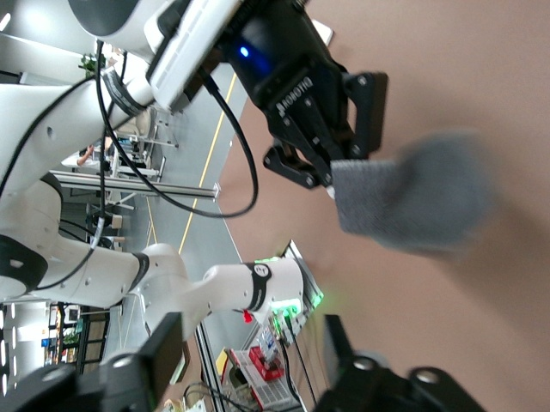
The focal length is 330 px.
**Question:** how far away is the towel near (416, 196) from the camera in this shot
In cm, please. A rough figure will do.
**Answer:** 28 cm

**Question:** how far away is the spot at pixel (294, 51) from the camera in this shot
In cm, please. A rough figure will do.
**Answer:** 30 cm

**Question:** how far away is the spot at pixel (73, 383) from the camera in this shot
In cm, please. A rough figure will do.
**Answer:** 11 cm

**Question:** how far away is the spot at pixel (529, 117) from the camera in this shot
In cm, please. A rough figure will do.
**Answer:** 47 cm

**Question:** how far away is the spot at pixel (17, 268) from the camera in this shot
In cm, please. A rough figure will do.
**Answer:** 47 cm

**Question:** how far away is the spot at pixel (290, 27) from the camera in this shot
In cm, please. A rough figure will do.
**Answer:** 30 cm

